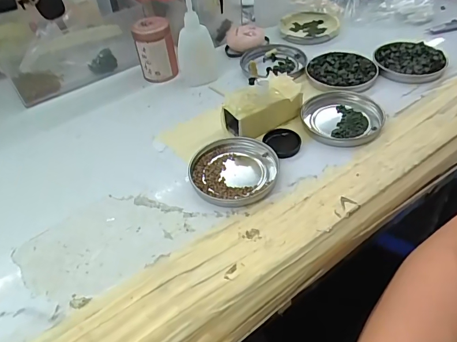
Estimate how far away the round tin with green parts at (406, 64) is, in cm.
45.0
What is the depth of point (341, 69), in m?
0.445
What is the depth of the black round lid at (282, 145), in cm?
37.5
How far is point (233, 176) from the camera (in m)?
0.347
